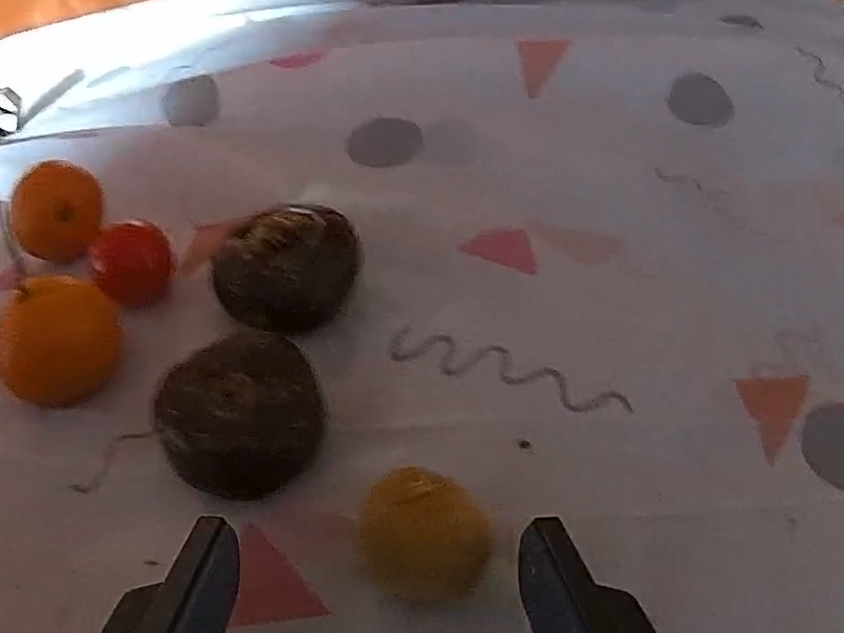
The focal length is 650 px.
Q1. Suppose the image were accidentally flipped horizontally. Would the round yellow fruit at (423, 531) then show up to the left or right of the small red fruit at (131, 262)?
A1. Left.

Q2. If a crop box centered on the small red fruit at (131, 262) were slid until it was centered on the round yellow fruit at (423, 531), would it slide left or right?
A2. Right.

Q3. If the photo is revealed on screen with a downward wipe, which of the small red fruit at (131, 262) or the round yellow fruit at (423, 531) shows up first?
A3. The small red fruit.

